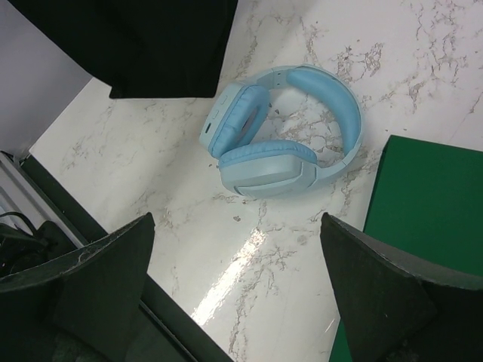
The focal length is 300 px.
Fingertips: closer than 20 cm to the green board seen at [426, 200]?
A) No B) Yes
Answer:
A) No
